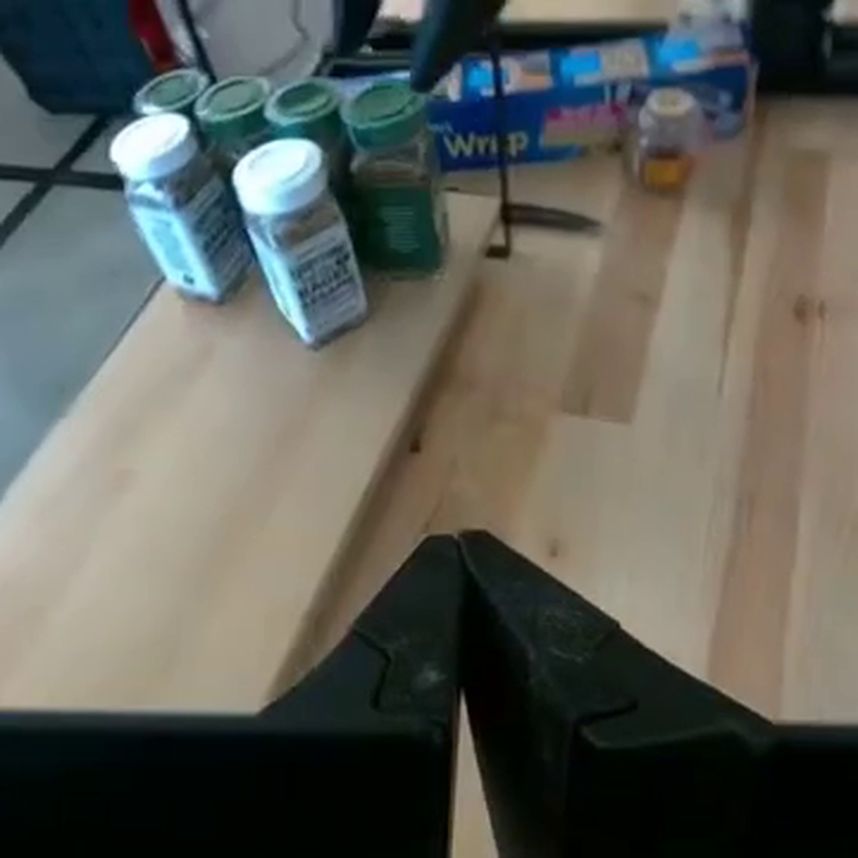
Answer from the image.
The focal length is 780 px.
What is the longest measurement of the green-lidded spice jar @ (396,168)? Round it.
11 centimetres.
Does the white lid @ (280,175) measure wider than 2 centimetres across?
Yep.
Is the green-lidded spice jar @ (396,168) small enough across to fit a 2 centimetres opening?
Nope.
